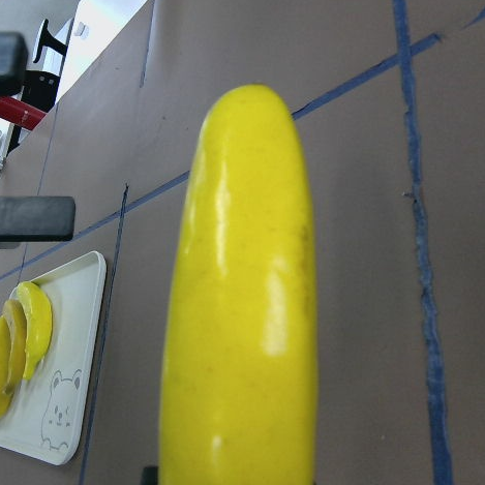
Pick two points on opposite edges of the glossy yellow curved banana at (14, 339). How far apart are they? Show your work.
Actual span ≈ 14.4 cm
Endpoints: (13, 300), (16, 387)
Apparent span = √((16 − 13)² + (387 − 300)²) = 87 px
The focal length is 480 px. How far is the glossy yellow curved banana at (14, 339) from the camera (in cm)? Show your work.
Distance from the camera = focal length × actual span ÷ apparent span = 480 × 14.4 ÷ 87 = 79.4 cm
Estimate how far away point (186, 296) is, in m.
0.127
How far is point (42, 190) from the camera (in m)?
0.996
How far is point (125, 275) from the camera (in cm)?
58.6
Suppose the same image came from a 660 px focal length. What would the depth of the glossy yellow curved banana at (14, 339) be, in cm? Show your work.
Distance from the camera = focal length × actual span ÷ apparent span = 660 × 14.4 ÷ 87 = 109.2 cm
